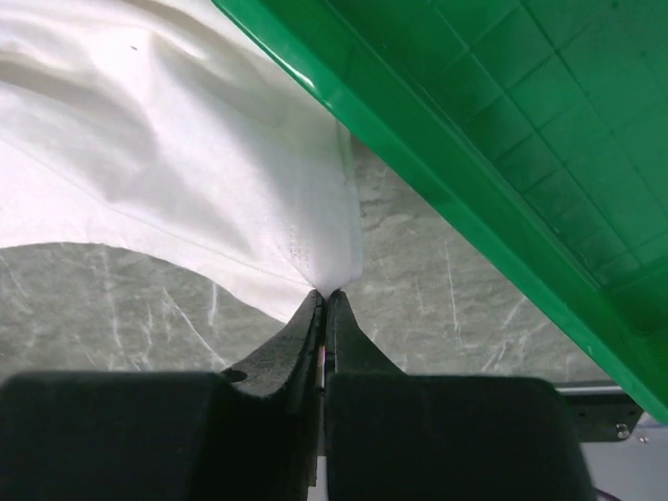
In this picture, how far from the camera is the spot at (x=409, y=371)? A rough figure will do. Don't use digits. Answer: three hundred fifty millimetres
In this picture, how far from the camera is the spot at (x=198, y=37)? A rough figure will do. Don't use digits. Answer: one hundred eighty-five millimetres
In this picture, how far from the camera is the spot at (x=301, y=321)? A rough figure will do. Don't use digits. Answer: one hundred ten millimetres
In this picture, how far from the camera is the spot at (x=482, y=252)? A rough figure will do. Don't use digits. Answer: one hundred eighty-two millimetres
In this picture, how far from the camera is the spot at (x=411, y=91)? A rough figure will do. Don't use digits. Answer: one hundred ninety-three millimetres
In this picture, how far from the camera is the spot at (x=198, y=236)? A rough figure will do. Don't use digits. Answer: two hundred forty-six millimetres
